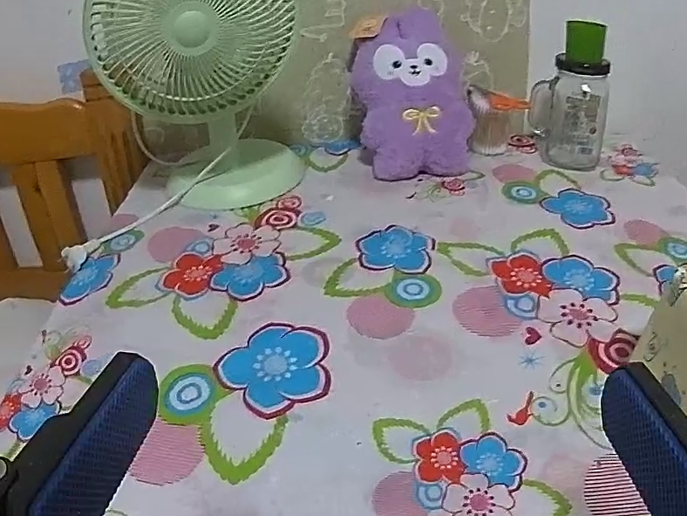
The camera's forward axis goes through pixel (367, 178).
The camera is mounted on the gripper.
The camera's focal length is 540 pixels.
Q1. Determine the vector, in cm, from the camera's origin to the green desk fan, with components along x right, y down, z forward.
A1. (-17.3, -18.2, 44.8)

Q2. The camera defines the axes x right, y down, z forward. What's the position of the green lid relative to it in cm?
A2. (25.5, -20.4, 60.0)

Q3. where is the purple plush toy relative to the camera? answer as x, y, z in cm, using x right, y down, z forward.
A3. (3.5, -15.8, 63.5)

